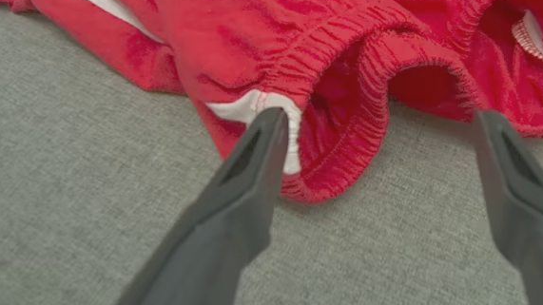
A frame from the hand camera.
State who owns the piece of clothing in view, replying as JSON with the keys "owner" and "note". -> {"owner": null, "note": "The photo doesn't show who owns the clothing, so I can't tell."}
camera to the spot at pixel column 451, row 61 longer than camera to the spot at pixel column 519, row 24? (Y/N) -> N
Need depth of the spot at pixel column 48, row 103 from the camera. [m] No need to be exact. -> 0.22 m, roughly.
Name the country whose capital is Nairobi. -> Kenya
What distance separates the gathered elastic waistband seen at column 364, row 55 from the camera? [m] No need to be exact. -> I'd say 0.15 m.
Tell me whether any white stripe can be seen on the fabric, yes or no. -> Yes, there is.
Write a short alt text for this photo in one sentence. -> A crumpled red garment with white stripes lies on a gray surface between two dark gripper fingers.
